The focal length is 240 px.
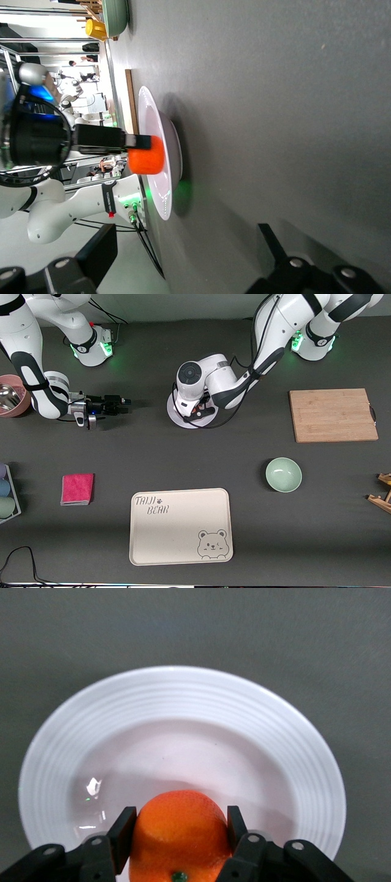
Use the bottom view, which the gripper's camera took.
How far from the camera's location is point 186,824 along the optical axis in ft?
0.426

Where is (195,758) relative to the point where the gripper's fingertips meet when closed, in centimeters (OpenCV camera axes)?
(0.9, -4.7, 0.7)

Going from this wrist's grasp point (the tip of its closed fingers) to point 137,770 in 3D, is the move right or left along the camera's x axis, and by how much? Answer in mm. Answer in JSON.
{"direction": "left", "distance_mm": 34}

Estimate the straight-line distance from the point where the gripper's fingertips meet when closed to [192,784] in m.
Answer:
0.031

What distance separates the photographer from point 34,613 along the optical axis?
15.3 cm

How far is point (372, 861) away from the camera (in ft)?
0.686

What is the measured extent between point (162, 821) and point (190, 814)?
1.7 centimetres

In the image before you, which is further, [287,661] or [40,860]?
[287,661]

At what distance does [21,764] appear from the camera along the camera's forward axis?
0.622ft

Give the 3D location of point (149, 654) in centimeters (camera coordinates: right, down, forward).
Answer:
(-3.2, -5.5, 15.9)

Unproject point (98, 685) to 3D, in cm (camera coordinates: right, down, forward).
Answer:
(-5.8, -3.1, 13.9)

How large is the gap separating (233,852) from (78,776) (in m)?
0.114

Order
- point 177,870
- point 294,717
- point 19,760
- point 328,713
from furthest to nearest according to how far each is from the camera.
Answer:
1. point 19,760
2. point 328,713
3. point 294,717
4. point 177,870

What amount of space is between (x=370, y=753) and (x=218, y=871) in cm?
14.1

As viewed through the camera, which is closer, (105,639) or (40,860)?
(40,860)

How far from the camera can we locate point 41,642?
158mm

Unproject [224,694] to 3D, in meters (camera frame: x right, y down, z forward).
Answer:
(0.016, -0.026, 0.140)

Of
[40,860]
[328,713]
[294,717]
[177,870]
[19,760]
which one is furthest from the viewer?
[19,760]

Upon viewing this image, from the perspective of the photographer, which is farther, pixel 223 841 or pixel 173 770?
pixel 173 770

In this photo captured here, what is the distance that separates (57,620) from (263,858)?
7.21 inches

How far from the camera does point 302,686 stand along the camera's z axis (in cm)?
16.2

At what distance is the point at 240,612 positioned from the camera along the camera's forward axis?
0.487ft

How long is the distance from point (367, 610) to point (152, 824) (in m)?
0.182

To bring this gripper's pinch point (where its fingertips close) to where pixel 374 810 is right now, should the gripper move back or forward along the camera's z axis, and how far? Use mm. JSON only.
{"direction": "forward", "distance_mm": 27}

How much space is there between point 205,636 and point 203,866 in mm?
136

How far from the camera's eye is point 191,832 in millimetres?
128

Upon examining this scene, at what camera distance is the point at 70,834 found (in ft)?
0.574
